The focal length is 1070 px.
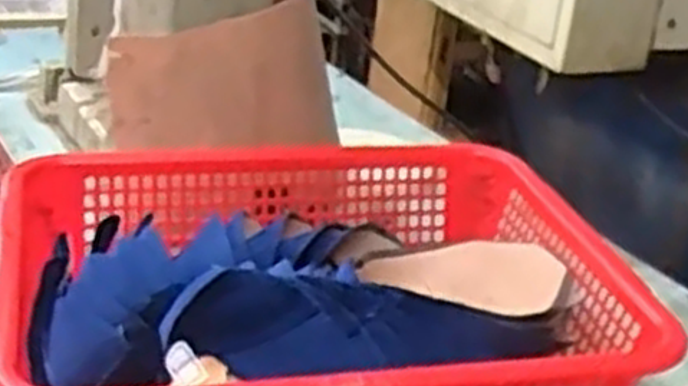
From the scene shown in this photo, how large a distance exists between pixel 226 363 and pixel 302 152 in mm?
290

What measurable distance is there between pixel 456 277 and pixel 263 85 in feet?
0.811

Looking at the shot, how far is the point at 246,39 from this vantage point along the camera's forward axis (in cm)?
86.9

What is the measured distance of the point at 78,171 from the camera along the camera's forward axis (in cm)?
81.5

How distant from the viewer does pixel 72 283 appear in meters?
0.704

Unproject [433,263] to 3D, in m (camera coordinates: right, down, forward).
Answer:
(0.067, 0.053, 0.810)

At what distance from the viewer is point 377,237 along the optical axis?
0.810 meters

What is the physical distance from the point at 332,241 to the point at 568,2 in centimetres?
62.2

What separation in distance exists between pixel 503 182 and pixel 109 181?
1.057 ft

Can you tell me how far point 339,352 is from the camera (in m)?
0.641

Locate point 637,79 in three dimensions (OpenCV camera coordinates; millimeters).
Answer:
(376, -146, 1366)

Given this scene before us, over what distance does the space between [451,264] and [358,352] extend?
179 millimetres

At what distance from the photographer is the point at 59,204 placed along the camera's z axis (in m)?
0.819

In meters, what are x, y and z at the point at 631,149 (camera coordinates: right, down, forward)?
(0.437, -0.066, 1.625)

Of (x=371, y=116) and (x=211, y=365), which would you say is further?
(x=371, y=116)

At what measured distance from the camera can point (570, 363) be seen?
2.099 ft

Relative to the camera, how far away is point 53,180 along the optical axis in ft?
2.658

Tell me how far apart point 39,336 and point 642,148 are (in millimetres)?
1121

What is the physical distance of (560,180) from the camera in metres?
1.814
